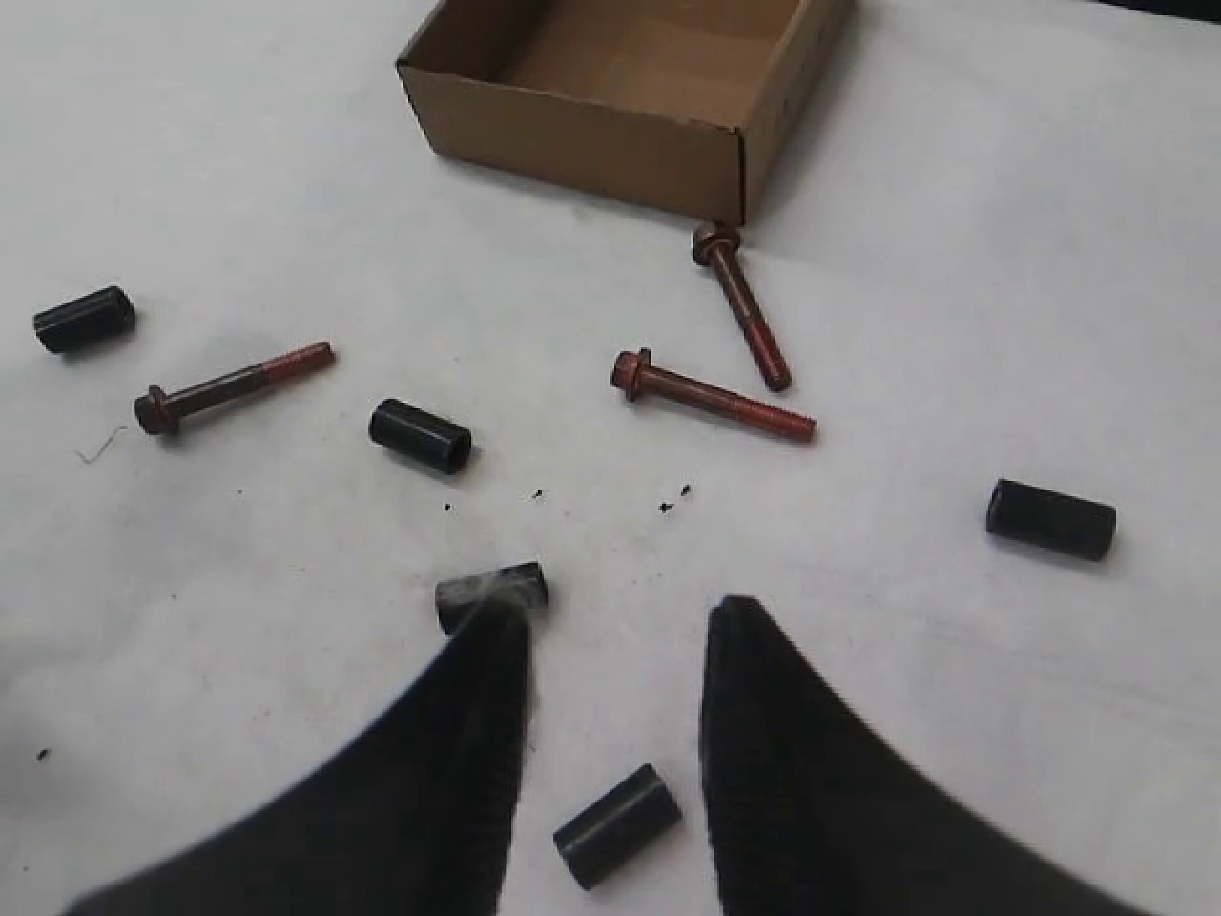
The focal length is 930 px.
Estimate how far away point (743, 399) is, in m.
0.329
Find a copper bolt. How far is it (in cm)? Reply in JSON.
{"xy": [159, 411], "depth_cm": 35.5}
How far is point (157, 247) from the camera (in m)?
0.418
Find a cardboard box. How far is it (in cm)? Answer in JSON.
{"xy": [668, 94], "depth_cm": 41.2}
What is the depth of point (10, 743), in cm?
31.3
